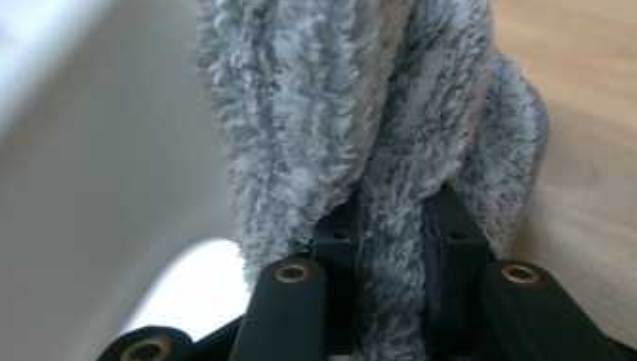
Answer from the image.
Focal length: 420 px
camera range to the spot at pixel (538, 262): 15.3 centimeters
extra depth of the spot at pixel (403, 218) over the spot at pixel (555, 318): 2.9 centimeters
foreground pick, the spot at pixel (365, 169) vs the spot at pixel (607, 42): the spot at pixel (365, 169)
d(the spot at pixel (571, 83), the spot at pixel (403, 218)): 14.9 centimeters
